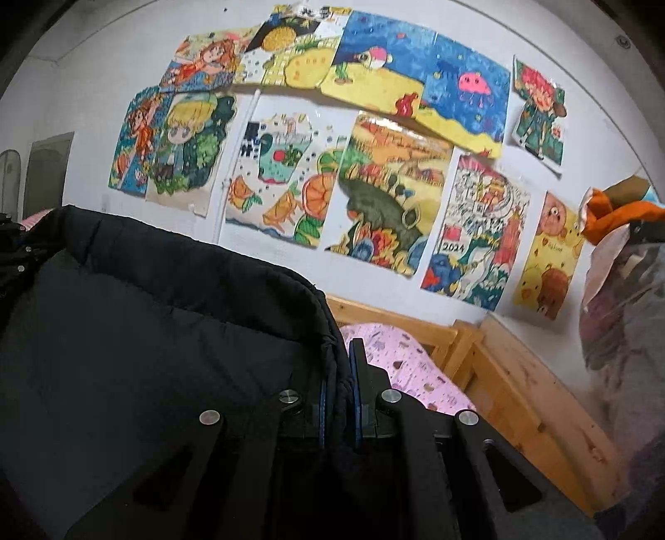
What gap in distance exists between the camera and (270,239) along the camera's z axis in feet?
2.056

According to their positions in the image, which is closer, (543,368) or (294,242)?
(543,368)

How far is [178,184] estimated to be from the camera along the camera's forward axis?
592 millimetres

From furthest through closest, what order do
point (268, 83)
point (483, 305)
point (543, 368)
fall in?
point (483, 305)
point (268, 83)
point (543, 368)

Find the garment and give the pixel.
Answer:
(158,324)

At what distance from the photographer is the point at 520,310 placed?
633 millimetres

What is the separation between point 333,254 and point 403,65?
1.801ft

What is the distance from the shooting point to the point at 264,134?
55.2cm

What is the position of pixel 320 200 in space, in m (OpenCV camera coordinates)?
(-0.034, -0.192, 0.593)

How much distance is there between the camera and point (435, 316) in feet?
2.148

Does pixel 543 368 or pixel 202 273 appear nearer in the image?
pixel 202 273

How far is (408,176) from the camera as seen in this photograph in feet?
1.842

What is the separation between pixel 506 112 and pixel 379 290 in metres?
0.639

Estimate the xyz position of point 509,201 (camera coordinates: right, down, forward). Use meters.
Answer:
(0.476, -0.215, 0.555)

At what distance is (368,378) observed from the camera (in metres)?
0.087

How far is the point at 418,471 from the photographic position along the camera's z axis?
0.044 m

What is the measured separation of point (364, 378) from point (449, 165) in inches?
24.55

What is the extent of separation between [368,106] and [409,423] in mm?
648
